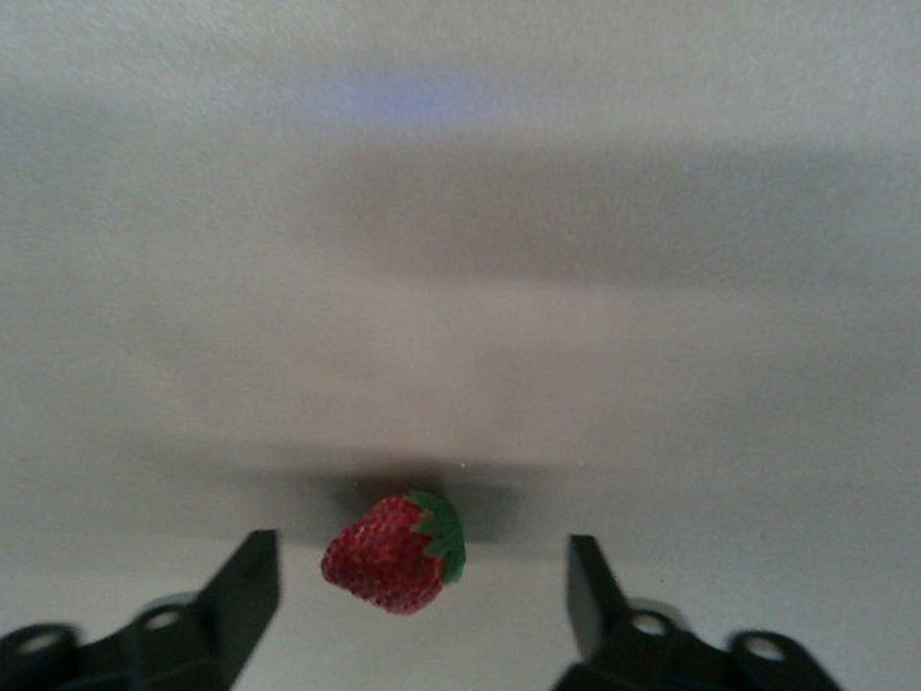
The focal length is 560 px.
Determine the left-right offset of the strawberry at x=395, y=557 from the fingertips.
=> 0.8 cm left
